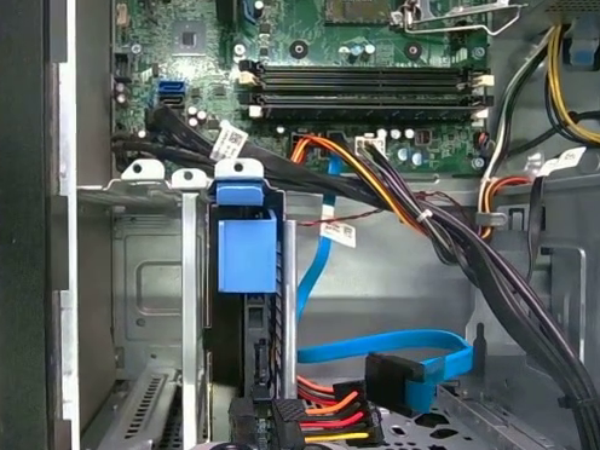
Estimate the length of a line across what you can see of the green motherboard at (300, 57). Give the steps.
Physical span: about 24.2 cm
Edges: (116, 57), (486, 57)
Apparent span = 486 - 116 = 370 px
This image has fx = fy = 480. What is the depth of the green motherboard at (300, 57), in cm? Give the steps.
Depth = focal length * physical span / apparent span = 480 * 24.2 / 370 = 31.4 cm
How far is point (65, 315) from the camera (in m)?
0.163
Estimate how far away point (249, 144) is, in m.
0.241
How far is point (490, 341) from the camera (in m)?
0.278
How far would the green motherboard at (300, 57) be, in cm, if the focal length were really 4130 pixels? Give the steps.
Depth = focal length * physical span / apparent span = 4130 * 24.2 / 370 = 270.1 cm
